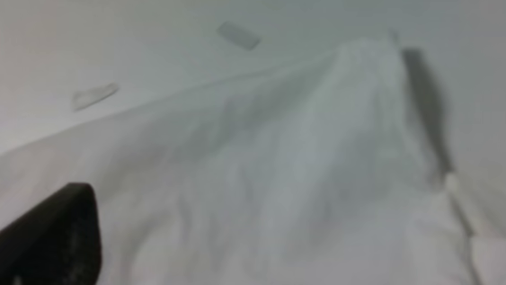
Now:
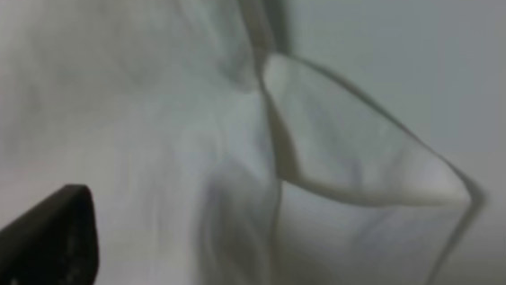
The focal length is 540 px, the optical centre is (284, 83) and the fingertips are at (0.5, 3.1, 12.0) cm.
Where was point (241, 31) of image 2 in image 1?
[431, 160]
